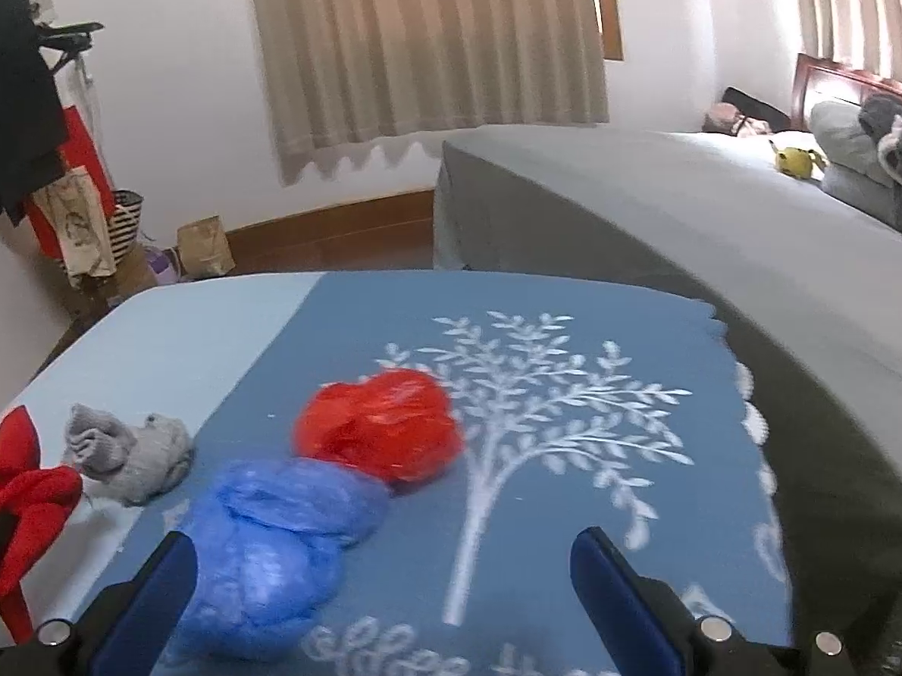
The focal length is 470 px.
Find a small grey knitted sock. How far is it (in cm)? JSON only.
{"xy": [133, 452], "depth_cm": 21.1}
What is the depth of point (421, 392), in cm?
19.0
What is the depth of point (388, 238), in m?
2.056
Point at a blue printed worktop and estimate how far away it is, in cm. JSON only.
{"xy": [573, 642], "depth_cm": 14.1}
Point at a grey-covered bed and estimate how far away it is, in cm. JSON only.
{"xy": [725, 225], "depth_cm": 55.5}
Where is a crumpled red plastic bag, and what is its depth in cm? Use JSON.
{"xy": [380, 430], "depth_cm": 18.3}
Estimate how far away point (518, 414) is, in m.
0.238
